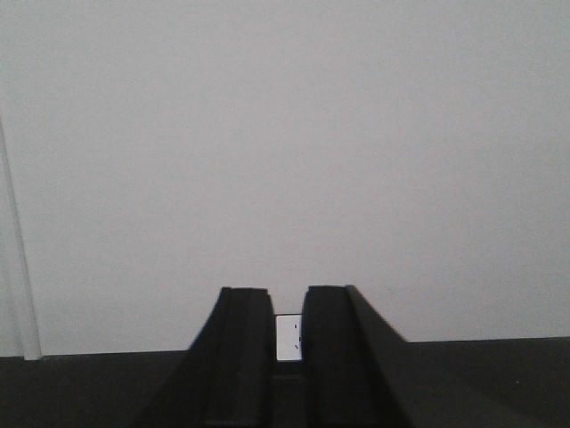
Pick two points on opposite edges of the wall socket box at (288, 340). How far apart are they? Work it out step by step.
Actual size: about 8.3 cm
Endpoints: (288, 315), (289, 360)
Size in pixels = sqrt((289 - 288)^2 + (360 - 315)^2) = 45 px
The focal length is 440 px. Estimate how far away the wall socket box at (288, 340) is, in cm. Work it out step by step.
Depth = focal length * actual size / size in pixels = 440 * 8.3 / 45 = 81.2 cm
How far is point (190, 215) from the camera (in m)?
0.79
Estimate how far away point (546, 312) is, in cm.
86.7
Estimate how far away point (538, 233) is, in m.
0.82
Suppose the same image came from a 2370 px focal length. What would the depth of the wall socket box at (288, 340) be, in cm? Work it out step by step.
Depth = focal length * actual size / size in pixels = 2370 * 8.3 / 45 = 437.1 cm
